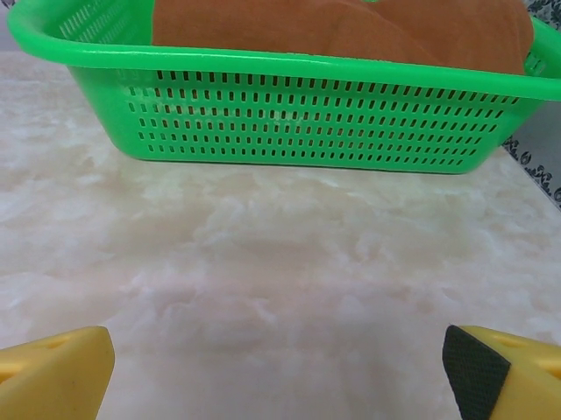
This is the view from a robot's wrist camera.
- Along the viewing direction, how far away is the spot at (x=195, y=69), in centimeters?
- 17.9 centimeters
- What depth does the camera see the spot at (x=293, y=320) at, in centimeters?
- 18.5 centimeters
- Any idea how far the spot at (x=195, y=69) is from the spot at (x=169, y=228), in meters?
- 0.099 meters
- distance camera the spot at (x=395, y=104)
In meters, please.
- 0.220 meters
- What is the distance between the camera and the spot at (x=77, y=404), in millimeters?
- 79 millimeters
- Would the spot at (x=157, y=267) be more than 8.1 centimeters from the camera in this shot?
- yep
